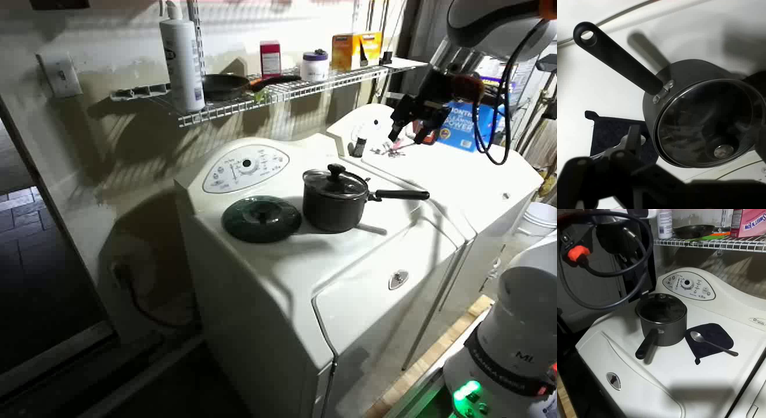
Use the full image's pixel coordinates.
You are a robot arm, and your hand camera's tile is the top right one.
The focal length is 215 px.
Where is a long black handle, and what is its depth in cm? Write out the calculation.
Position in the image: (619, 59)
Endpoints: (575, 27), (660, 90)
Apparent size = √((660 − 575)² + (90 − 27)²) = 106 px
Real size ≈ 14.7 cm
Distance = focal length × real size / apparent size = 215 × 14.7 / 106 = 29.8 cm
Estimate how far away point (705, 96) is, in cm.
33.5
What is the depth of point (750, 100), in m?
0.363
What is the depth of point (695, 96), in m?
0.333
